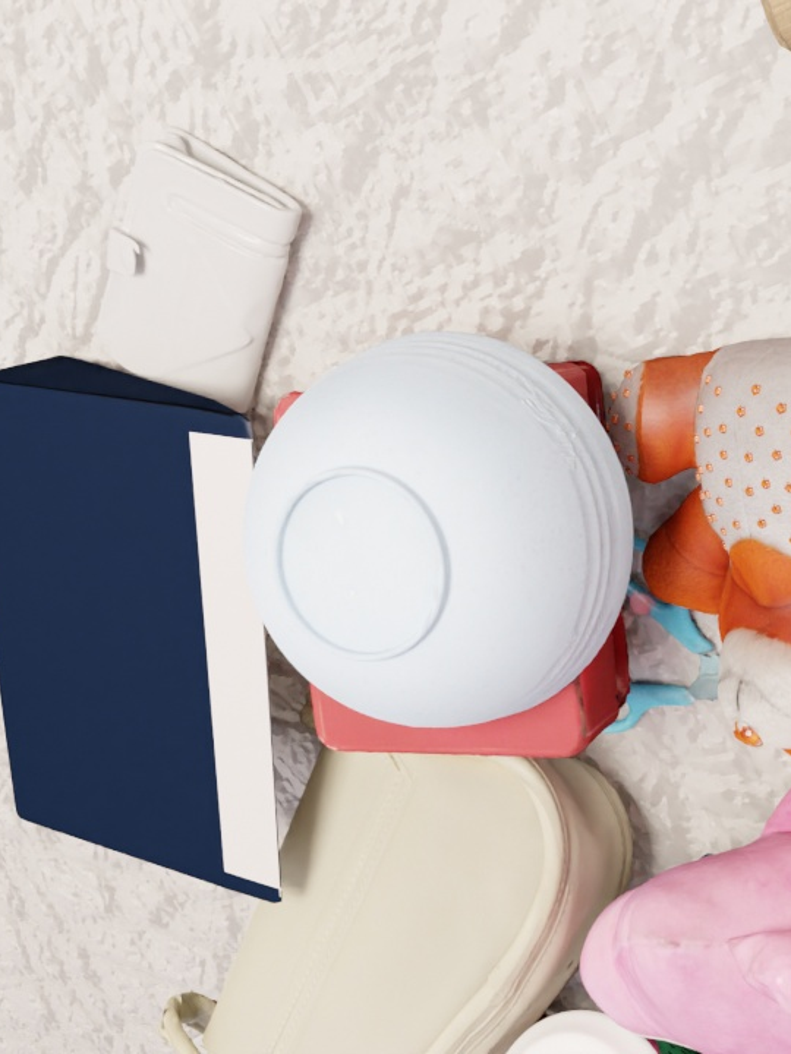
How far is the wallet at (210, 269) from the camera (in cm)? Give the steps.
Edges: (223, 152), (161, 383)
True size ~ 10.8 cm
Apparent size = sqrt((223 - 161)**2 + (383 - 152)**2) = 239 px
Focal length ~ 1340 px
Distance from the camera = focal length * true size / apparent size = 1340 * 10.8 / 239 = 60.6 cm
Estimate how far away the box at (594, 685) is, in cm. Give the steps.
Edges: (600, 377), (326, 746)
True size ~ 19.3 cm
Apparent size = sqrt((600 - 326)**2 + (746 - 377)**2) = 460 px
Distance from the camera = focal length * true size / apparent size = 1340 * 19.3 / 460 = 56.2 cm
